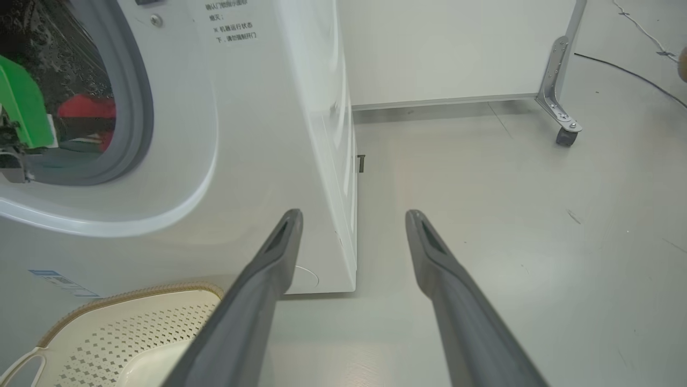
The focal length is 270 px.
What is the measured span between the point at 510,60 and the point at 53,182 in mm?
936

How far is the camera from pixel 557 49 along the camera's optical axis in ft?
2.10

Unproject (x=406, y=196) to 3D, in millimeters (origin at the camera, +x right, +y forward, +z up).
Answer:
(150, 622, 36)

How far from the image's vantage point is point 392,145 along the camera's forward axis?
77.1 centimetres

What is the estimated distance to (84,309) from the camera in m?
0.35

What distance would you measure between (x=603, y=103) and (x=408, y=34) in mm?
659

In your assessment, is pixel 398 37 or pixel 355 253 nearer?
pixel 355 253

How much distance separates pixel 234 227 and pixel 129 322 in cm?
25.0

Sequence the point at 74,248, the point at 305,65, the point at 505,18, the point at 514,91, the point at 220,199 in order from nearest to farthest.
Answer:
the point at 305,65
the point at 220,199
the point at 74,248
the point at 505,18
the point at 514,91

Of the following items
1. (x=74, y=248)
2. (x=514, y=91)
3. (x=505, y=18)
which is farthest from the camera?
(x=514, y=91)

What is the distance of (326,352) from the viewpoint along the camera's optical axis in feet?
1.34

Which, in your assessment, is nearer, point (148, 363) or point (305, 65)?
point (305, 65)

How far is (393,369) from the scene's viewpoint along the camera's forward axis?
37.8 centimetres

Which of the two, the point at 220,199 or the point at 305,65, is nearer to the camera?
the point at 305,65

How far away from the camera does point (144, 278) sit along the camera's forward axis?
0.41 m

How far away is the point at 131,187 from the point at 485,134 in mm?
814

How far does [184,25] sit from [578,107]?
103.5 cm

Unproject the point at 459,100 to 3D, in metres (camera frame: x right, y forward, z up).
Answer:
(0.336, 0.755, 0.322)

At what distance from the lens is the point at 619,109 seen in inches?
29.00

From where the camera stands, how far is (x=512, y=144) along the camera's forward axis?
698 millimetres

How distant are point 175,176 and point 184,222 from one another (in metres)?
0.06

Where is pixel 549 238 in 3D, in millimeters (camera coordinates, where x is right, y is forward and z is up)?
(390, 487, -50)

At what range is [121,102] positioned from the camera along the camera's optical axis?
0.750ft
